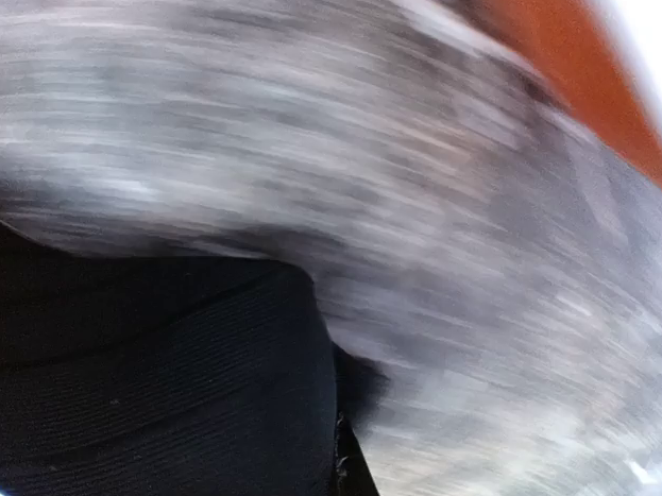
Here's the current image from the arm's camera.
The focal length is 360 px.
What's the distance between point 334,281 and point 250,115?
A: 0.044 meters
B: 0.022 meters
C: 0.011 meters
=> A
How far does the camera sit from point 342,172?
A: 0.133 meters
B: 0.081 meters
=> B
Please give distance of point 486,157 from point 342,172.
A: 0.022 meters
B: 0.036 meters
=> B
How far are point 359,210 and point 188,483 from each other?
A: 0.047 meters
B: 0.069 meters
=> B
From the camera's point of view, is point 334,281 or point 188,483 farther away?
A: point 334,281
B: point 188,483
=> A
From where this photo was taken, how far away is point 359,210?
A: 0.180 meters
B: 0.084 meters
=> B
